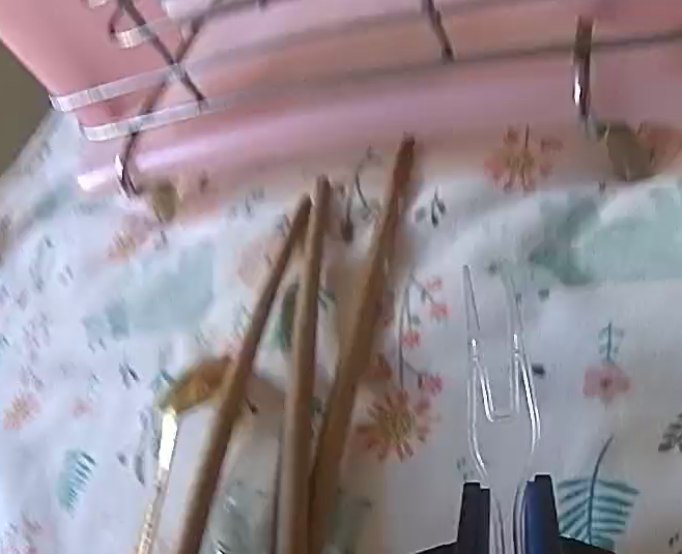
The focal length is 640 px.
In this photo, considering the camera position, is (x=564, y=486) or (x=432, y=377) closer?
(x=564, y=486)

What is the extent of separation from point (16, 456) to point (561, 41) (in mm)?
248

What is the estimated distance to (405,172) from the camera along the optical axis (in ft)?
0.696

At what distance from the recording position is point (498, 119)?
176mm

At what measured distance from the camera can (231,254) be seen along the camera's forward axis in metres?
0.227

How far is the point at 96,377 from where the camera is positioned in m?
0.233

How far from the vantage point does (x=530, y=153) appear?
19.4 centimetres

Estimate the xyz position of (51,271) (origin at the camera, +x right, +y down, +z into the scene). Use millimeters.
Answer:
(-142, -5, 288)

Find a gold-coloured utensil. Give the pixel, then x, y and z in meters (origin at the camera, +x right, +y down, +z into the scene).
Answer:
(169, 425), at (-0.058, 0.047, 0.203)

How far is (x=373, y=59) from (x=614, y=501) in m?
0.149

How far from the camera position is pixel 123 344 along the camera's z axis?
9.15 inches

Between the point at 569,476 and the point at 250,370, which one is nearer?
the point at 569,476

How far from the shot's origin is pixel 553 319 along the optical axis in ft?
0.521

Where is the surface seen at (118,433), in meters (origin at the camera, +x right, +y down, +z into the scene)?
(-0.081, 0.052, 0.213)

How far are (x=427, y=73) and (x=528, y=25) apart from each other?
0.033 meters

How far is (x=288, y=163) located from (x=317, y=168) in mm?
17

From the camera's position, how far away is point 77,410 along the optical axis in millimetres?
230

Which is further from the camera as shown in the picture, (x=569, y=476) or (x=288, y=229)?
(x=288, y=229)

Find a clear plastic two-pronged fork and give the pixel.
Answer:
(506,450)
